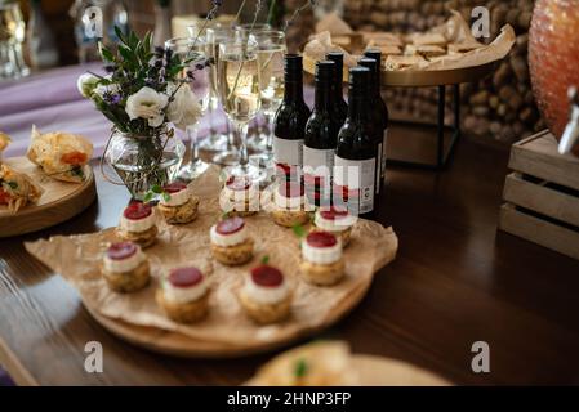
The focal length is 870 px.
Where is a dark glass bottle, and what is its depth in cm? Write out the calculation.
Location: (356, 151)
Edge pixels: (355, 214), (357, 67)
Apparent span = sqrt((357 - 355)**2 + (214 - 67)**2) = 147 px
Real span ~ 19.1 cm
Distance = focal length * real span / apparent span = 870 * 19.1 / 147 = 113.0 cm
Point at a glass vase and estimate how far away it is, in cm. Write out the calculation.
Location: (145, 160)
Edge pixels: (107, 162), (182, 157)
Apparent span = sqrt((182 - 107)**2 + (162 - 157)**2) = 75 px
Real span ~ 10.6 cm
Distance = focal length * real span / apparent span = 870 * 10.6 / 75 = 123.0 cm
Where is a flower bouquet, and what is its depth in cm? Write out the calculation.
Location: (143, 110)
Edge pixels: (133, 32), (150, 196)
Apparent span = sqrt((150 - 133)**2 + (196 - 32)**2) = 165 px
Real span ~ 22.4 cm
Distance = focal length * real span / apparent span = 870 * 22.4 / 165 = 118.1 cm
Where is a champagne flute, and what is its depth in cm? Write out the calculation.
Location: (240, 97)
Edge pixels: (236, 39), (245, 177)
Apparent span = sqrt((245 - 236)**2 + (177 - 39)**2) = 138 px
Real span ~ 19.8 cm
Distance = focal length * real span / apparent span = 870 * 19.8 / 138 = 124.8 cm
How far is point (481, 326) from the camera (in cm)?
98.8
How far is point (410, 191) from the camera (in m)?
1.289
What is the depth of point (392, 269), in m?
1.087
